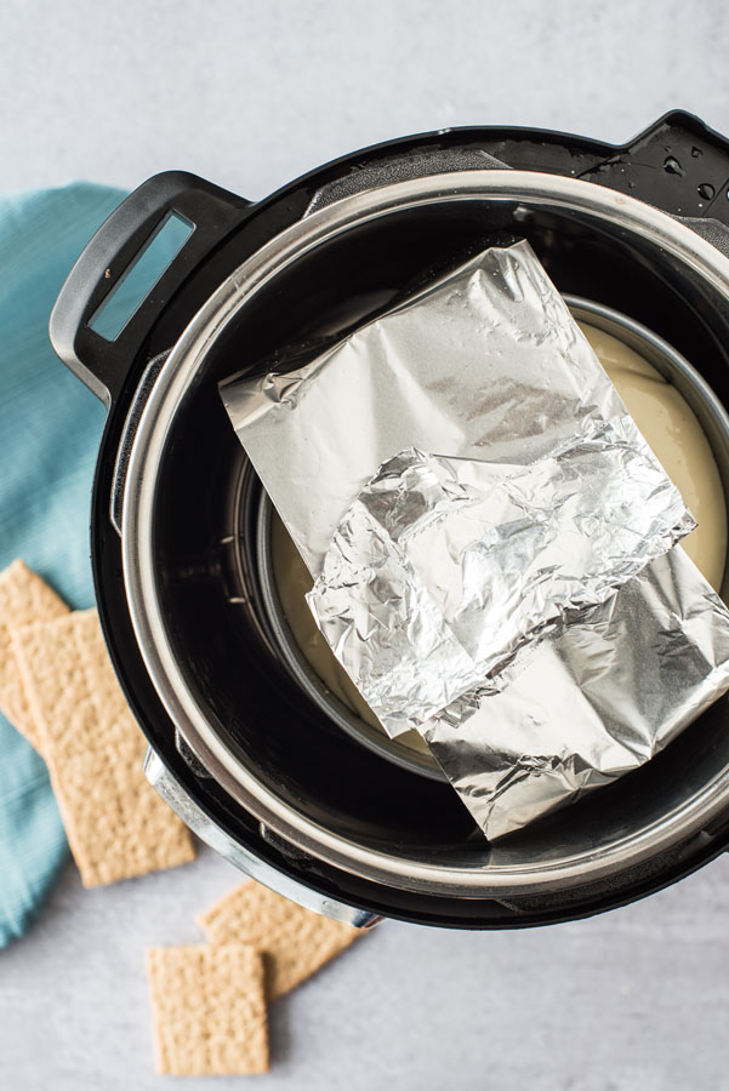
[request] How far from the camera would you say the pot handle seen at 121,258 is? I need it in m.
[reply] 0.443 m
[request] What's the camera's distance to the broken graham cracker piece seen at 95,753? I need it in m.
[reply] 0.601 m
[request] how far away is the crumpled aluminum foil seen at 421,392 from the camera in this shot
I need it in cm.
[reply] 46.6 cm
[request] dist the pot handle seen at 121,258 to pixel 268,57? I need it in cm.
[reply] 20.6 cm
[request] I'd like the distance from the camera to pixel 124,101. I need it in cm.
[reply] 60.5 cm
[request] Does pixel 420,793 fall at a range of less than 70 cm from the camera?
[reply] yes
